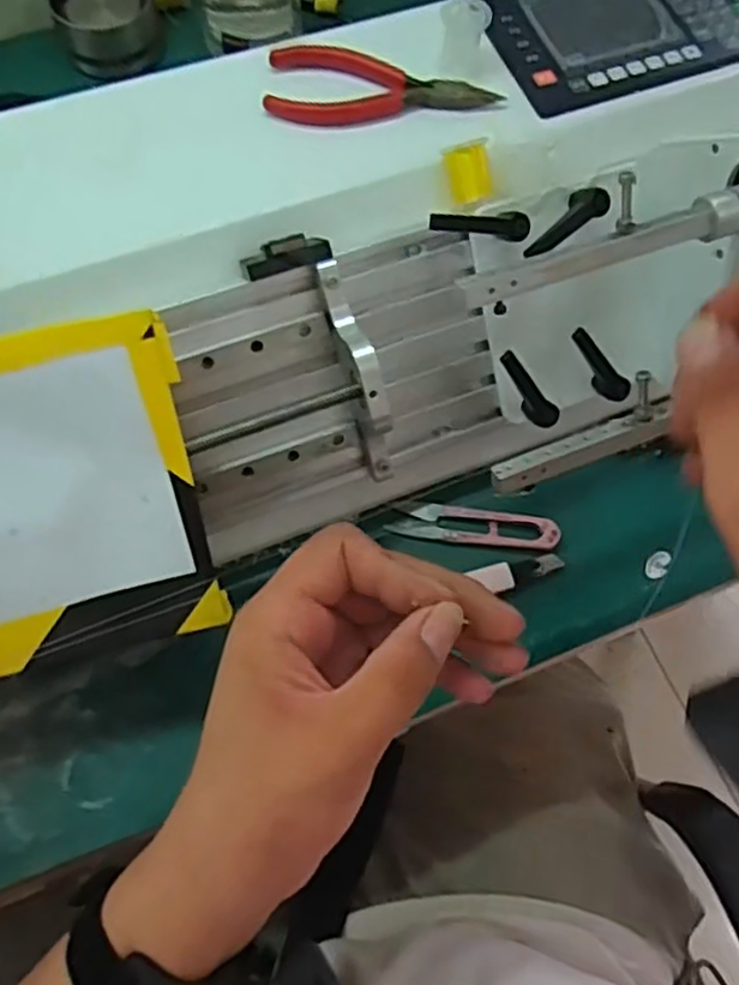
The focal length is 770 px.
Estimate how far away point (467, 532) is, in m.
0.451
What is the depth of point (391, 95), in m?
0.400
